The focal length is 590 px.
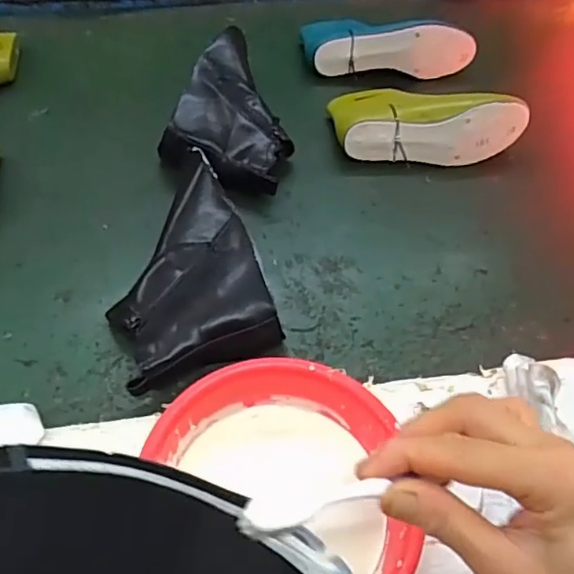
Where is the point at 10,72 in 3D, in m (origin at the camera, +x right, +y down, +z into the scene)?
(-0.383, -0.297, 0.814)

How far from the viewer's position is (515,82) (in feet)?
3.41

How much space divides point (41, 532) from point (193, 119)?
0.56 m

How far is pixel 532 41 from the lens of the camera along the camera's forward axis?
108.0 cm

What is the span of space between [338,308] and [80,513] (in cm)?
41.0

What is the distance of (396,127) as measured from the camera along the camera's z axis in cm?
72.5

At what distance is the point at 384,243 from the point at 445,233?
0.08 metres

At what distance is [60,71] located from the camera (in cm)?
85.1

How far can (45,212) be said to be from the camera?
0.68 metres

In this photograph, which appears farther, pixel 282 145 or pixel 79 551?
pixel 282 145

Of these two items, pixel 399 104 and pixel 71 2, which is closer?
pixel 399 104

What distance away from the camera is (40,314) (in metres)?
0.59

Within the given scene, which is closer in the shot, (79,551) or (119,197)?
(79,551)

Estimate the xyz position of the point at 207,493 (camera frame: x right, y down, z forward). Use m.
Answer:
(-0.033, 0.084, 0.239)

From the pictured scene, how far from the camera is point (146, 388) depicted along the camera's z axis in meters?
0.53

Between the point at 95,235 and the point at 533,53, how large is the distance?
33.85 inches

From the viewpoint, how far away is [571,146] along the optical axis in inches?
35.74

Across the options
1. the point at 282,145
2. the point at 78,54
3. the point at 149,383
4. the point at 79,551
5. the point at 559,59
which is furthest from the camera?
the point at 559,59

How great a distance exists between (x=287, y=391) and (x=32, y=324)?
0.958 ft

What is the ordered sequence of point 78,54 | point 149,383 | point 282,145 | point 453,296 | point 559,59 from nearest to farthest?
point 149,383 → point 453,296 → point 282,145 → point 78,54 → point 559,59

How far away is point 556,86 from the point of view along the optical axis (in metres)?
1.01

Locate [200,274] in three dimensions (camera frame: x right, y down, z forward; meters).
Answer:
(-0.083, -0.012, 0.566)

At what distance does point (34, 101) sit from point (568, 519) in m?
0.80
